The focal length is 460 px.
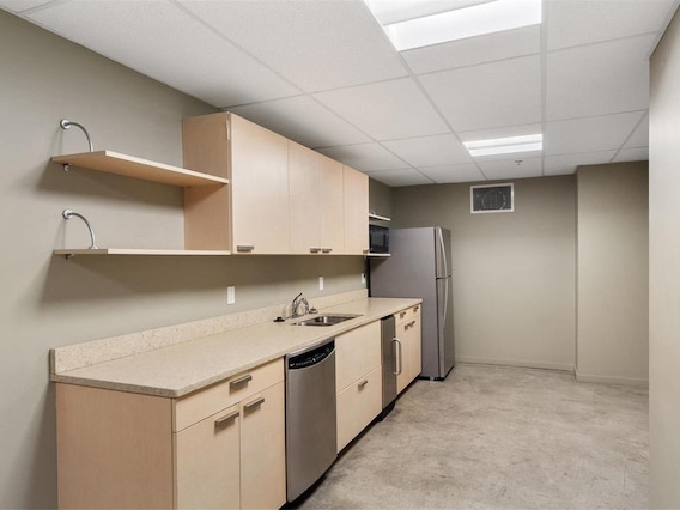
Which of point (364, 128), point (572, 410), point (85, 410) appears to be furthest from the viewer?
point (572, 410)

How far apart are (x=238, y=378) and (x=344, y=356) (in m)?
1.19

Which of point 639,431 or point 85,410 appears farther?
point 639,431

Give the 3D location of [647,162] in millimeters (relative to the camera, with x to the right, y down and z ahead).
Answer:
(3094, -936, 4683)

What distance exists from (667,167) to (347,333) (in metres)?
2.01

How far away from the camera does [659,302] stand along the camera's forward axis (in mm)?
2050

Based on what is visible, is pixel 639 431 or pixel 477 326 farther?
pixel 477 326

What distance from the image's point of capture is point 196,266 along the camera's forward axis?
2669 millimetres

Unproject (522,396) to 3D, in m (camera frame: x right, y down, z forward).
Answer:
(1.75, 1.36, 4.45)

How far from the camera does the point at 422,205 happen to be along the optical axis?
607 centimetres

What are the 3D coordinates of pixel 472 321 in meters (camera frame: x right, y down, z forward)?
(1.67, 0.84, 5.83)

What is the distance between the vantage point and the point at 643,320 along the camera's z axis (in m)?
4.77

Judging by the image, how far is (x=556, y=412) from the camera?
4007 millimetres

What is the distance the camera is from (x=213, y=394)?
6.11 feet

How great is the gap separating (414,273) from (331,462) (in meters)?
2.69

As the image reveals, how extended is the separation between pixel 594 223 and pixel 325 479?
12.6ft

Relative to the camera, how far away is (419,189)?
19.9 feet

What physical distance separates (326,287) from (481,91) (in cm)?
231

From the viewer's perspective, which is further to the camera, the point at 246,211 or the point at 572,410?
the point at 572,410

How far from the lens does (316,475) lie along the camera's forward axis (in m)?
2.63

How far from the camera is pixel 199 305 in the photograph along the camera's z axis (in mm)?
2682

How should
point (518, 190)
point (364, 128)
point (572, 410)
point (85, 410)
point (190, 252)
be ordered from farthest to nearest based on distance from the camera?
point (518, 190), point (572, 410), point (364, 128), point (190, 252), point (85, 410)

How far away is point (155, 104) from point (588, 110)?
2.66 metres
